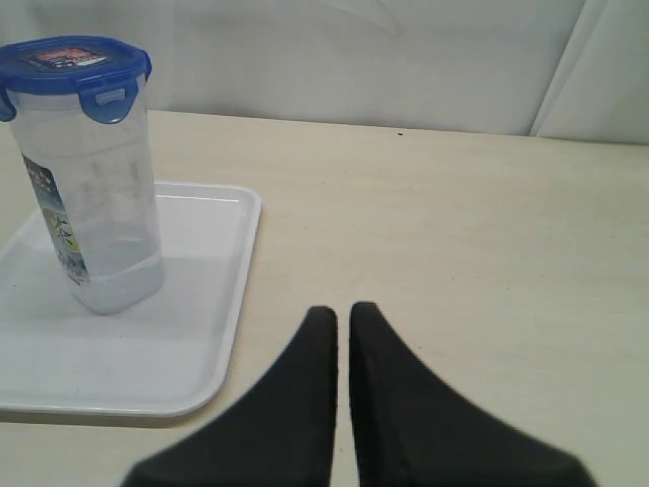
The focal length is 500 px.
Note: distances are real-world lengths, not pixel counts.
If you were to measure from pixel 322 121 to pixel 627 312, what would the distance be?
0.441 m

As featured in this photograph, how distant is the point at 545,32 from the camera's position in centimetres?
61.7

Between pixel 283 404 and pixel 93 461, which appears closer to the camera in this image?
pixel 283 404

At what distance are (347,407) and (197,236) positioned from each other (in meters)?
0.216

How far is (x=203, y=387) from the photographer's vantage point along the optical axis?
0.333 m

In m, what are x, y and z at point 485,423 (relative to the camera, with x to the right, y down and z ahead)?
(0.021, 0.024, 0.067)

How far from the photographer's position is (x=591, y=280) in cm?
45.2

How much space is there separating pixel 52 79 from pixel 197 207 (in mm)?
243

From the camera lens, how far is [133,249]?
1.168 ft

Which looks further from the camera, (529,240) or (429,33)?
(429,33)

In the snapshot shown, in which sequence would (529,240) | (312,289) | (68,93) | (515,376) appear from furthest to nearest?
(529,240) → (312,289) → (515,376) → (68,93)

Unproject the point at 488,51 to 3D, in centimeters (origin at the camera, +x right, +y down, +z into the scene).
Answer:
(20.9, -24.4, 63.3)

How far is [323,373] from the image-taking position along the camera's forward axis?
0.275ft

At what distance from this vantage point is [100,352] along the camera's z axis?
1.146ft

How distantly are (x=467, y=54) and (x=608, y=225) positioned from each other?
0.894 feet

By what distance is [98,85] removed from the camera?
0.271 meters

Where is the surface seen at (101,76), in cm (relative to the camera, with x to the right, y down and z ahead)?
(-12.2, -9.1, 27.3)

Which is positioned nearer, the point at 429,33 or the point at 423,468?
the point at 423,468

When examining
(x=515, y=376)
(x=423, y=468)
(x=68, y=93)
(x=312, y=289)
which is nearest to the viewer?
(x=423, y=468)

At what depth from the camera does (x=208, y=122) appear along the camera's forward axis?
2.181 feet

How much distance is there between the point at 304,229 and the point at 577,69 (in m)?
0.433

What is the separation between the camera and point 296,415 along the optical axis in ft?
0.229

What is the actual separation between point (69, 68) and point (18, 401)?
0.200m
